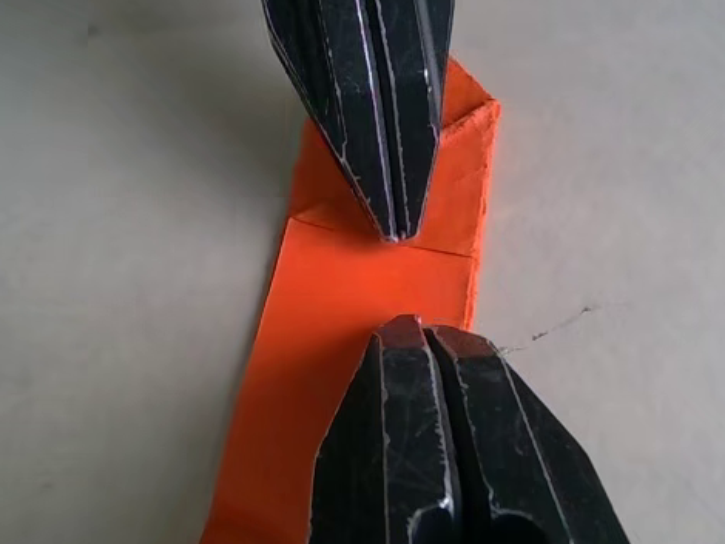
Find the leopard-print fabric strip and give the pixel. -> Not in this picture.
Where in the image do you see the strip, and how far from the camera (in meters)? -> (x=352, y=287), 0.11 m
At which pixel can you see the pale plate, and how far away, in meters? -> No pale plate in this image.
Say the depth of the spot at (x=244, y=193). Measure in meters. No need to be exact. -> 0.12
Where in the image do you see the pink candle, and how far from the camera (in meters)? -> Not in the image.
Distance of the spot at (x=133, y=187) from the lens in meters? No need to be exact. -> 0.12
